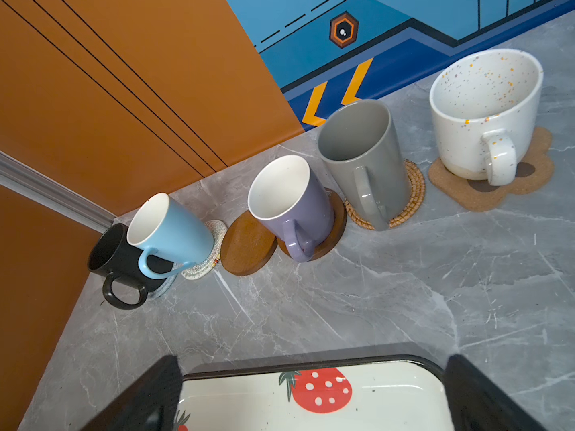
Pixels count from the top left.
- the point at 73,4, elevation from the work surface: 31.2 centimeters.
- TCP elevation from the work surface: 20.1 centimeters.
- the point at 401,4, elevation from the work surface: 10.1 centimeters.
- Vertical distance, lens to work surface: 29.5 centimeters.
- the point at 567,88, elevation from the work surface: 0.0 centimeters.
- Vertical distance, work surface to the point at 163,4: 25.5 centimeters.
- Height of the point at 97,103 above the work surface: 20.9 centimeters.
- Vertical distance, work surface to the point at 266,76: 10.7 centimeters.
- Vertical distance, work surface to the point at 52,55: 29.0 centimeters.
